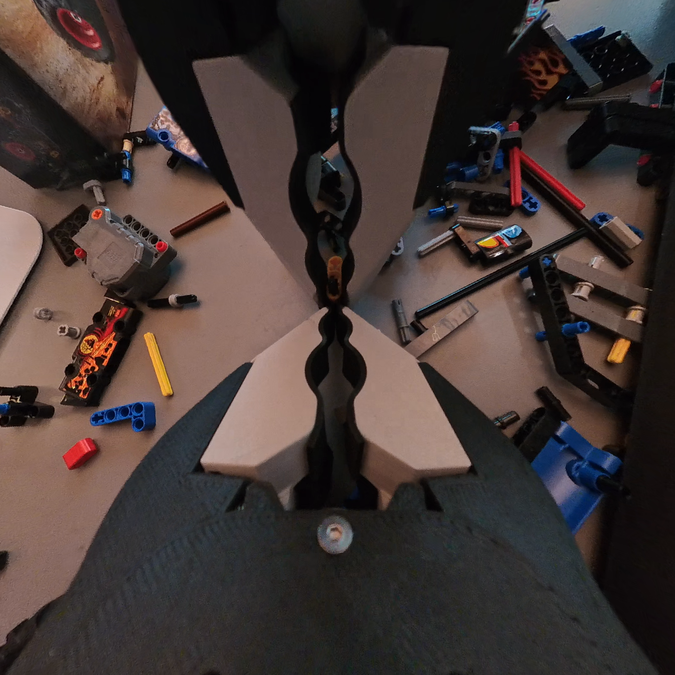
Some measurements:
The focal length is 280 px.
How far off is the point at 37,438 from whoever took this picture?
16.0 centimetres or so.
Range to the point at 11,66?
About 13.8 centimetres.
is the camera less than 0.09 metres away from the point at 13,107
Nope.
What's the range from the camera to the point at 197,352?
Roughly 16.0 centimetres.
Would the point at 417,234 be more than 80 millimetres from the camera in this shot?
Yep.
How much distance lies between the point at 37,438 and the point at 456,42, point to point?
They're about 25.2 centimetres apart.
